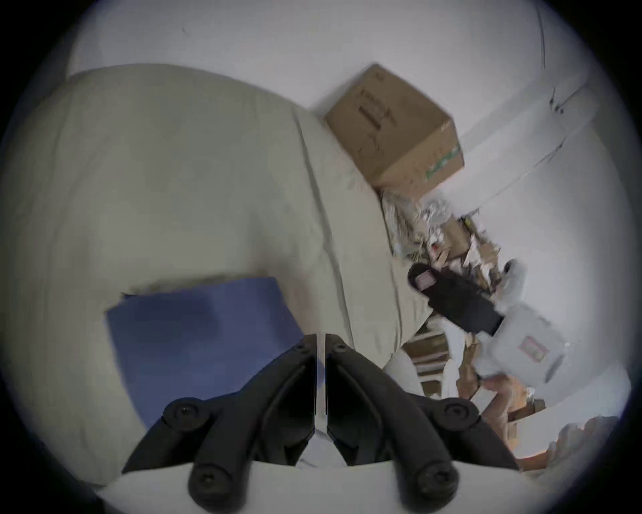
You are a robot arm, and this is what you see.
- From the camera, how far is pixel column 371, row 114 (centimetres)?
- 75.8 cm.
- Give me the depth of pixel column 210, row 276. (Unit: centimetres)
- 21.6 cm.
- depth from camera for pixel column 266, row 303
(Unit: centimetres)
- 24.3 cm.
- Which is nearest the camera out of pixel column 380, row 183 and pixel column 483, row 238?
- Pixel column 380, row 183.
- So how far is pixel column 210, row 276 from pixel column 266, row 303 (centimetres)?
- 8.2 cm.
